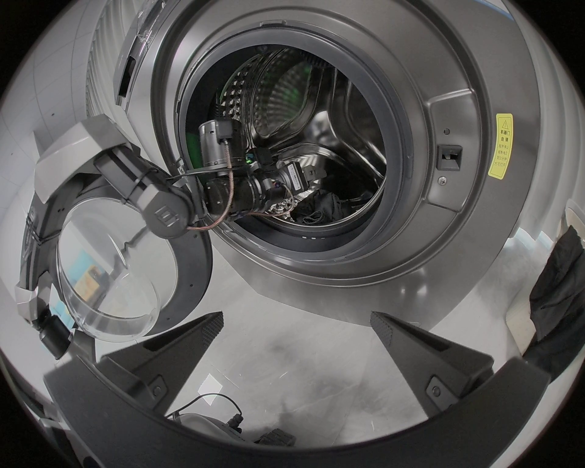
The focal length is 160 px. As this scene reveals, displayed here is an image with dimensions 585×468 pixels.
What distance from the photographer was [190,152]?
0.689 ft

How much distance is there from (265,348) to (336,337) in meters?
0.235

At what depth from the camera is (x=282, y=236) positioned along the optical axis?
0.328 meters

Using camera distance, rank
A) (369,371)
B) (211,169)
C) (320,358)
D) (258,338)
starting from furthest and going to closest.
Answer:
(258,338) → (320,358) → (369,371) → (211,169)

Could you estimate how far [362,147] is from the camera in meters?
0.352

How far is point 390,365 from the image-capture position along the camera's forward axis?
0.978ft

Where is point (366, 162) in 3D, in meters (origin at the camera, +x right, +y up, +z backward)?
(0.197, 0.188, -0.374)

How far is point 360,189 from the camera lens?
43.9cm

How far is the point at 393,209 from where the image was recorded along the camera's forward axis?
142 mm

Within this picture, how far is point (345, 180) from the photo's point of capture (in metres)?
0.440

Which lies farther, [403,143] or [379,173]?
[379,173]

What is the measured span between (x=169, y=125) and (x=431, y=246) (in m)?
0.412

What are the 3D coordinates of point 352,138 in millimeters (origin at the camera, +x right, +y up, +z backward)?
(148, 238, -342)

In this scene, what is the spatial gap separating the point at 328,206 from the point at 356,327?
14.34 inches

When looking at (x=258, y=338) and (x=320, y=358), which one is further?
(x=258, y=338)

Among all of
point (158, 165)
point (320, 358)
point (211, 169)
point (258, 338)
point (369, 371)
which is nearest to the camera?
point (211, 169)

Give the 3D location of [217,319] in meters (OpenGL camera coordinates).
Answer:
(-0.047, -0.054, -0.086)

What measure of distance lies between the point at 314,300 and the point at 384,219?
312mm

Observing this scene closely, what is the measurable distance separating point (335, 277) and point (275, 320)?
1.157 feet

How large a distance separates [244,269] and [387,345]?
0.430 metres

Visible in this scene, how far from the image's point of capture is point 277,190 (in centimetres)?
22.1

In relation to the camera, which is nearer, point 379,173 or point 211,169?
point 211,169

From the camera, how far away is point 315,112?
325 mm
